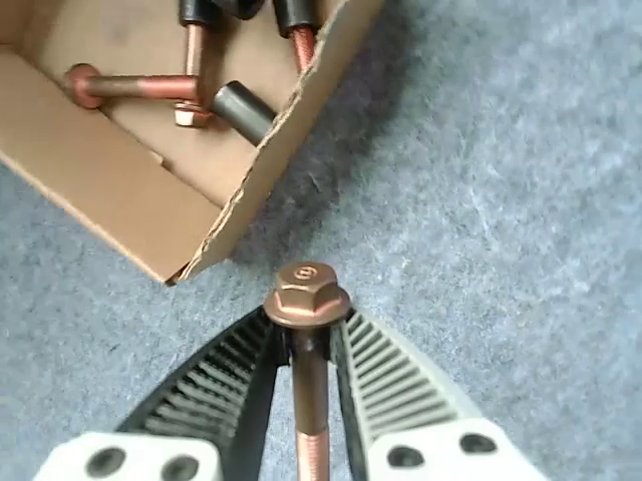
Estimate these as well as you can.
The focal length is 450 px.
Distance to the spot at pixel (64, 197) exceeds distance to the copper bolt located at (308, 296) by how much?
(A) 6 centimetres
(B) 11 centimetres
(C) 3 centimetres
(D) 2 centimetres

(A) 6 centimetres

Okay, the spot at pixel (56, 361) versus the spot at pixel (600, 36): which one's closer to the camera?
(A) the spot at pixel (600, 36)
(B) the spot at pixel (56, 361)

(A) the spot at pixel (600, 36)

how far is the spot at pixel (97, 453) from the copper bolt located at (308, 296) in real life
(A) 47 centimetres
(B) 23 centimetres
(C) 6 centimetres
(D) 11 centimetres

(C) 6 centimetres

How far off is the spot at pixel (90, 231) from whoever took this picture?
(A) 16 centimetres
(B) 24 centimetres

(B) 24 centimetres

